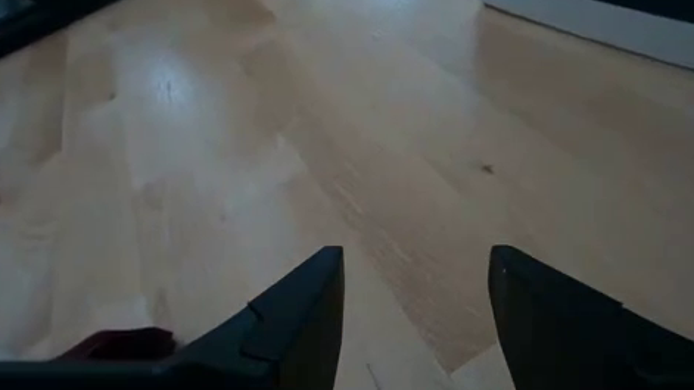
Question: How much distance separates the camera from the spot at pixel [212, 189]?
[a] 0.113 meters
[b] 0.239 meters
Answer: [b]

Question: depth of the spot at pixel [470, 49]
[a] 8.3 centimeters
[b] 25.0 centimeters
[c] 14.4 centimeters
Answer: [b]

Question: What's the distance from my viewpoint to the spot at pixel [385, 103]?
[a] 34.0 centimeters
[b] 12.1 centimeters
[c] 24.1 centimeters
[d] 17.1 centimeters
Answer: [c]

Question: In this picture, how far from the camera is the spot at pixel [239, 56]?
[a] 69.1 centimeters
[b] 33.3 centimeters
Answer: [b]

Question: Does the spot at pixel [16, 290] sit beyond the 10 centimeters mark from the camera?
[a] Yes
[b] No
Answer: [a]

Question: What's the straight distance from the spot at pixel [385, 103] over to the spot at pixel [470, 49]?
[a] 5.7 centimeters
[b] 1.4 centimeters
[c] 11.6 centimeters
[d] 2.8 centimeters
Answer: [a]

